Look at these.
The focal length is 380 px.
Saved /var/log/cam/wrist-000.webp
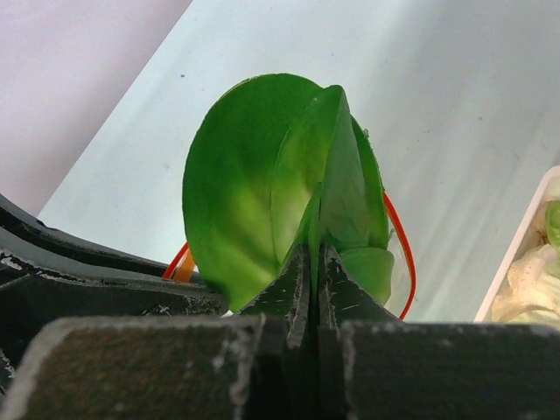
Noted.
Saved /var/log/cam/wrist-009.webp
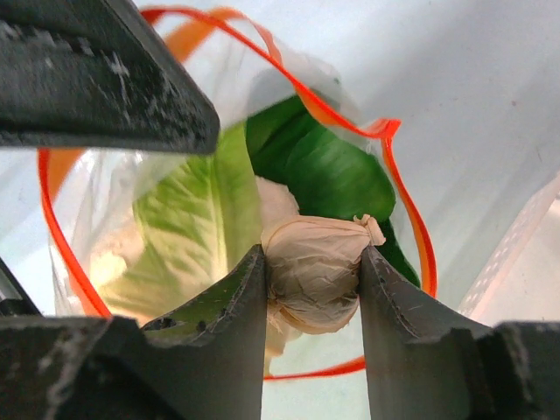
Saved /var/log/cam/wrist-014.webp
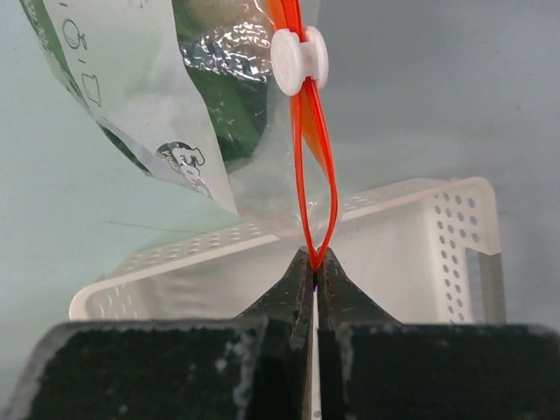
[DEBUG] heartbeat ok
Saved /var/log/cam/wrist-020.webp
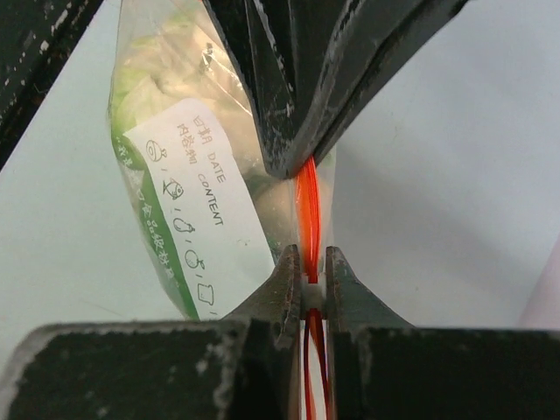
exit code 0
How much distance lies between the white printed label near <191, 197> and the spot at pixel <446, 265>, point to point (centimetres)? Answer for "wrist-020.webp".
44.0 centimetres.
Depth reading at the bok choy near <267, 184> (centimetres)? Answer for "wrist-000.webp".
15.0 centimetres.
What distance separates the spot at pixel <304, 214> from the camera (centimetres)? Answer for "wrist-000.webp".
13.5 centimetres.
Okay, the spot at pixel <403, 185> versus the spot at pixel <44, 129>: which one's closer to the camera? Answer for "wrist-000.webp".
The spot at pixel <403, 185>.
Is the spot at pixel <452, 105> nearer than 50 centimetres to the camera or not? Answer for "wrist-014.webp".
Yes.
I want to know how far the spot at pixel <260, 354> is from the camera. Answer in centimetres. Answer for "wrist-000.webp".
3.4 centimetres.
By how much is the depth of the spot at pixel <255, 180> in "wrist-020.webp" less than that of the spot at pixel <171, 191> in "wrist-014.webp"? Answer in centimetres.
14.8 centimetres.
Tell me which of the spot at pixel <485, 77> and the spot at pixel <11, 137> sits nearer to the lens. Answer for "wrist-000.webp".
The spot at pixel <485, 77>.
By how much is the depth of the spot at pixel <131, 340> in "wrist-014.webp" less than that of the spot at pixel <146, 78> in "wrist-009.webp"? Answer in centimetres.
6.0 centimetres.
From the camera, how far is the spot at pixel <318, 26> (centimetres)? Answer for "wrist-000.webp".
53.7 centimetres.
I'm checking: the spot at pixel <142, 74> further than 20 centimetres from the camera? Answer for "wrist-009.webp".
No.
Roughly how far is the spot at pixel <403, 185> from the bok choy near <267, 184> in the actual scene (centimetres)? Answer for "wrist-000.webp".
29.6 centimetres.
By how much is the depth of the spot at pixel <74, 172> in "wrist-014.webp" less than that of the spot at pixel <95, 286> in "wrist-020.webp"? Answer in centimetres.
5.1 centimetres.
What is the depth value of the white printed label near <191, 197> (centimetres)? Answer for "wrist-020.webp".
17.0 centimetres.
